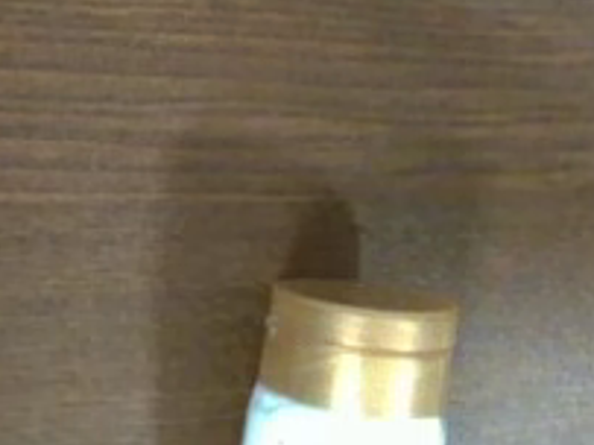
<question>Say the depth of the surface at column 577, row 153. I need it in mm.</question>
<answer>Approximately 304 mm.</answer>
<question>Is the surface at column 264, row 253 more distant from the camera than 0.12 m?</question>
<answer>Yes.</answer>
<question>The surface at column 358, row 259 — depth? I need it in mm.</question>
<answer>About 280 mm from the camera.</answer>
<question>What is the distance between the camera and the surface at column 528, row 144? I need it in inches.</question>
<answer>About 11.7 in.</answer>
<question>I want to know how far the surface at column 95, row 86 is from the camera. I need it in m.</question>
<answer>Its depth is about 0.249 m.</answer>
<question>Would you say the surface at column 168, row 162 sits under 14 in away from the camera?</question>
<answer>Yes.</answer>
